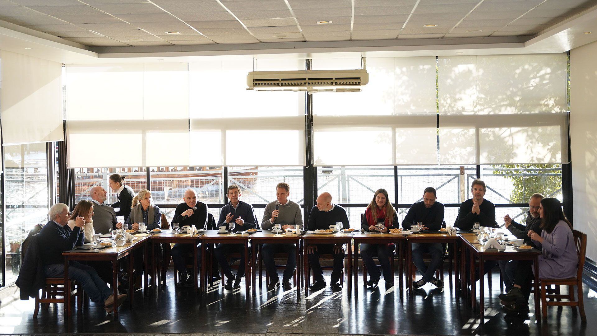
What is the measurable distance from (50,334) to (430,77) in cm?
570

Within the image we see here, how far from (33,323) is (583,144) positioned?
7.04 m

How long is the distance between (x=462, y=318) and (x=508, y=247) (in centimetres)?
86

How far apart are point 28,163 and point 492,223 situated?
6.19 meters

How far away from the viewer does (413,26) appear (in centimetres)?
584

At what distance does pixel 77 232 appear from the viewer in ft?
17.4

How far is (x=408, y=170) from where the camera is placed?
7535 millimetres

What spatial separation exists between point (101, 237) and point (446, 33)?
16.1ft

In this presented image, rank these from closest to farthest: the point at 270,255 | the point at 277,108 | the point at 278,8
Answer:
the point at 278,8 → the point at 270,255 → the point at 277,108

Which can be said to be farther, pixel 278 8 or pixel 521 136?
pixel 521 136

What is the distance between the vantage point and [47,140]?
7.10 meters

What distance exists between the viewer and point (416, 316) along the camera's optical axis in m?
5.10

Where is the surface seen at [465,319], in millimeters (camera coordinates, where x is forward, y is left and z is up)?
(4988, -1660, -1503)

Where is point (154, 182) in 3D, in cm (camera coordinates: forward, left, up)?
(784, 225, -22)

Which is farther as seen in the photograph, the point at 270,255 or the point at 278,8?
the point at 270,255

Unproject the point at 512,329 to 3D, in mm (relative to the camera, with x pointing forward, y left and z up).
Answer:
(4691, -1999, -1509)

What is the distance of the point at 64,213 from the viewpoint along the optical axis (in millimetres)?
5227

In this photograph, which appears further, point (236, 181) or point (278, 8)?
point (236, 181)

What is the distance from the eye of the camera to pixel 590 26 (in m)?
5.46

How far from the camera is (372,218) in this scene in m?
6.39

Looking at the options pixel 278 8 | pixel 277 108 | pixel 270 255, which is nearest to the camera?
pixel 278 8

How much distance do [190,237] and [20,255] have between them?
2.45m

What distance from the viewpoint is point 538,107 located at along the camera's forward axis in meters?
7.17
